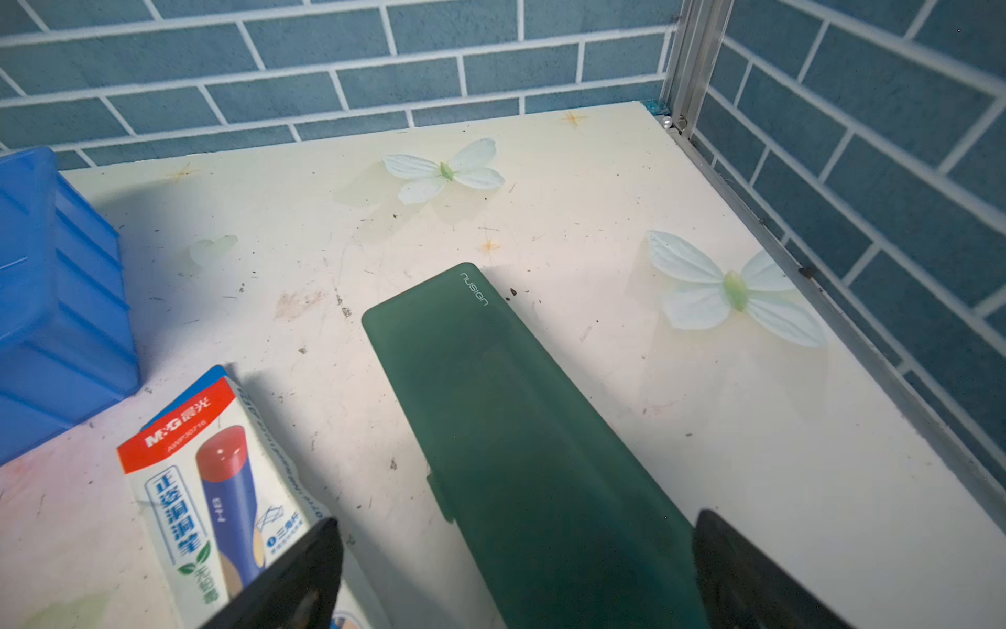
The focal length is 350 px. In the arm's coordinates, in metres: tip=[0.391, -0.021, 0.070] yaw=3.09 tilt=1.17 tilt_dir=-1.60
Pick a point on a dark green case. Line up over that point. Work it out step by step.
Dark green case: pixel (578, 535)
Spot straight below the gripper: (514, 555)
Gap right in the image ≈ 0.024 m
Gap up in the image ≈ 0.006 m
Image right, in the arm's axes = (cos(yaw), sin(yaw)) = (cos(3.09), sin(3.09)) = (-0.999, 0.052)
Image up, in the arm's axes = (-sin(yaw), cos(yaw)) = (-0.052, -0.999)
Move = gap right · image right + gap up · image up = 0.024 · (-0.999, 0.052) + 0.006 · (-0.052, -0.999) = (-0.024, -0.005) m
Goal = tip + move = (0.391, -0.021) + (-0.024, -0.005) = (0.367, -0.026) m
Distance to move = √((-0.024)² + (-0.005)²) = 0.025 m
Lined up already (within 0.02 m)? 0.025 ≥ 0.02, so no
